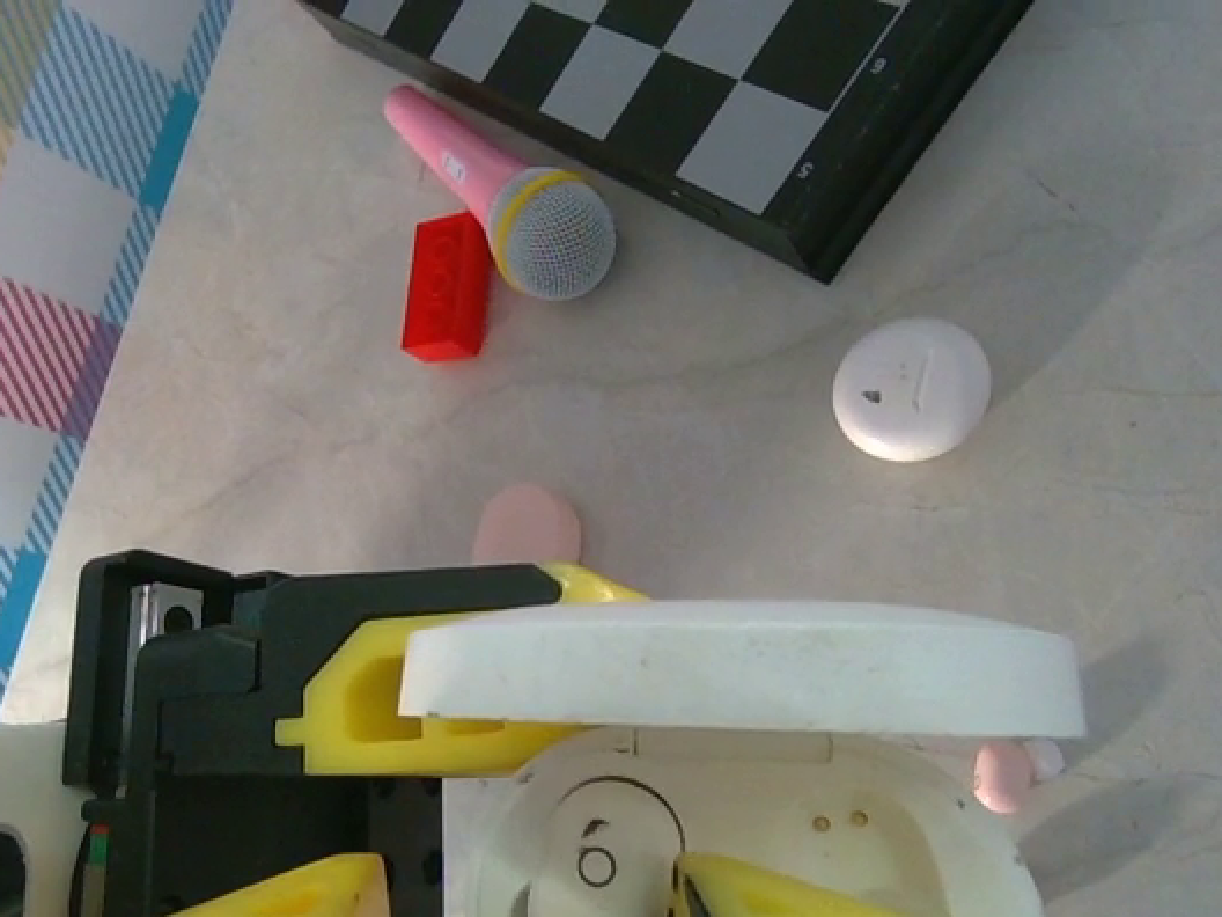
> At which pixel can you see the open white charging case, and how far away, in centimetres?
(850, 846), 9cm
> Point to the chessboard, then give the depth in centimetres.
(711, 93), 34cm
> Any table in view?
Yes
